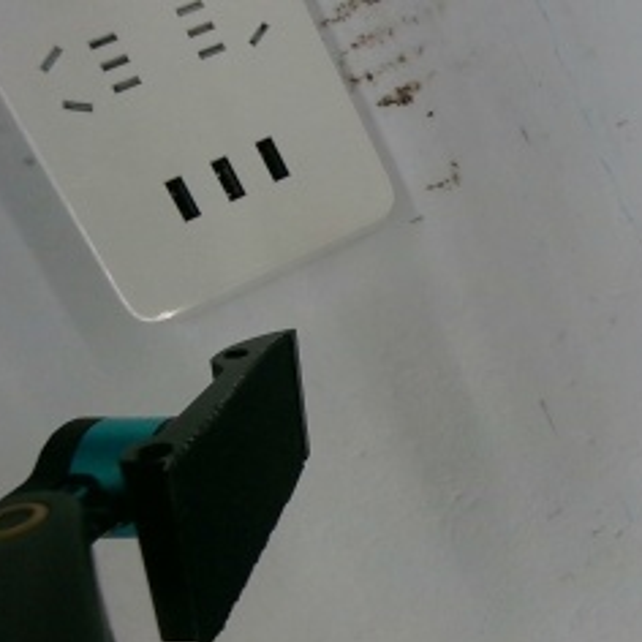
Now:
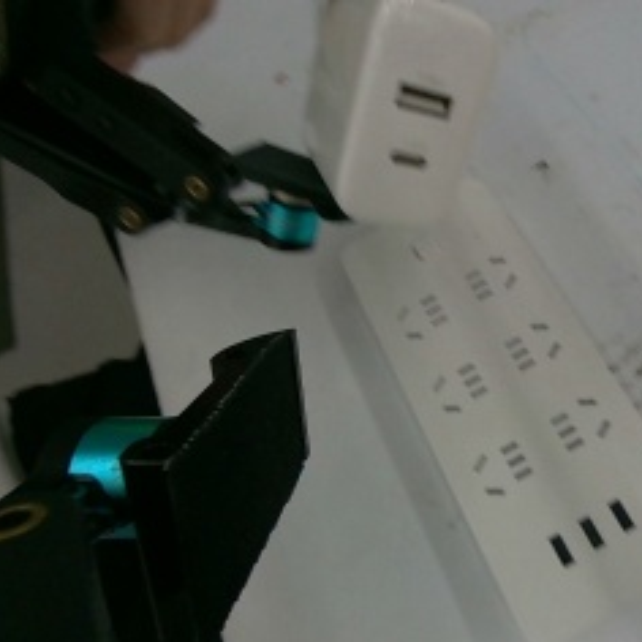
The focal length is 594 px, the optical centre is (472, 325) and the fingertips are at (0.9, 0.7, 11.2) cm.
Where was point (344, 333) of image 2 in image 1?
out of view
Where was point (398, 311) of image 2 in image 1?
out of view
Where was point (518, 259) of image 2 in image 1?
out of view
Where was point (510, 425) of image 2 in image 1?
[107, 7]
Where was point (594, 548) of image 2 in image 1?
[230, 200]
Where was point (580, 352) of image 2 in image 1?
out of view
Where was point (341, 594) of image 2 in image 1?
out of view
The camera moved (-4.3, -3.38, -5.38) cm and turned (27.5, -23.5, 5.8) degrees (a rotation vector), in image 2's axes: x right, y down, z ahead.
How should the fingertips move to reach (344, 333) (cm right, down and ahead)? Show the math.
Same point in image 1: out of view, so can't triangulate
Depth by eye: about 32.8 cm
Right of the camera = (x - centre x) * depth / focal length = (344 - 472) * 32.8 / 594 = -7.1 cm
Down from the camera = (y - centre y) * depth / focal length = (333 - 325) * 32.8 / 594 = 0.4 cm
From the fingertips = (right, down, depth) - fingertips = (-7.1, 0.4, 32.8) - (0.9, 0.7, 11.2) = (-8.0, -0.3, 21.6) cm
Between the fingers? no
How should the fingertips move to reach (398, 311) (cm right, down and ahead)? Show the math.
Same point in image 1: out of view, so can't triangulate
Depth by eye: about 29.4 cm
Right of the camera = (x - centre x) * depth / focal length = (398 - 472) * 29.4 / 594 = -3.7 cm
Down from the camera = (y - centre y) * depth / focal length = (311 - 325) * 29.4 / 594 = -0.7 cm
From the fingertips = (right, down, depth) - fingertips = (-3.7, -0.7, 29.4) - (0.9, 0.7, 11.2) = (-4.6, -1.4, 18.2) cm
Between the fingers? no
